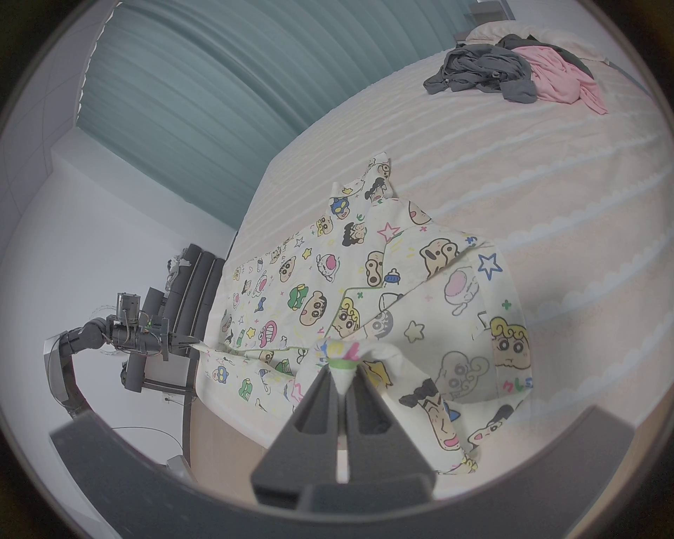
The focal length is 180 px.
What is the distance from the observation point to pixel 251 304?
39.9 centimetres

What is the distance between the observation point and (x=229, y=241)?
2.208m

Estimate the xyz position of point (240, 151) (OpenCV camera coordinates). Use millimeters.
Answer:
(-877, -1094, 1366)

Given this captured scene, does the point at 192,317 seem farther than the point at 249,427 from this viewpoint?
Yes

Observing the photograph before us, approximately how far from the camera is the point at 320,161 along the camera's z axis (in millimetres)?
538

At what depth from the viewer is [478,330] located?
132mm

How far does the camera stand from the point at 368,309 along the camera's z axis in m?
0.212

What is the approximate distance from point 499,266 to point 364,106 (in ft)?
2.648

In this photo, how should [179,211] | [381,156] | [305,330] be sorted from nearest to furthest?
[305,330] < [381,156] < [179,211]

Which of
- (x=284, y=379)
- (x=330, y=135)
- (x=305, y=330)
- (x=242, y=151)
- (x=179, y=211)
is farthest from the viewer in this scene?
(x=179, y=211)

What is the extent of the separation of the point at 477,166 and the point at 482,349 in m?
0.239

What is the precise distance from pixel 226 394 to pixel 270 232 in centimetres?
44.6

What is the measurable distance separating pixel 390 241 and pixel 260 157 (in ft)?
5.808

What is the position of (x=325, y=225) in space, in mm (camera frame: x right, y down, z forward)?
(-20, -85, 336)

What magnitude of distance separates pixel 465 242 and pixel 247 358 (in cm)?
37.4

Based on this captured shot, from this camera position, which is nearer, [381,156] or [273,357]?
[273,357]

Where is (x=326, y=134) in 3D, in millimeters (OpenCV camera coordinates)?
(-42, -572, 660)

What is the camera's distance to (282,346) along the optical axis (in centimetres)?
27.0

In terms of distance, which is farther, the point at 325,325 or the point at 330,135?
the point at 330,135

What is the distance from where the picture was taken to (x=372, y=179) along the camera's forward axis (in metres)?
0.284

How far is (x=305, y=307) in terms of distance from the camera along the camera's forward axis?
0.270 metres

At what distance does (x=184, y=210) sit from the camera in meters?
1.730

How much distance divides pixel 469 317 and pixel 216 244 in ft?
8.377
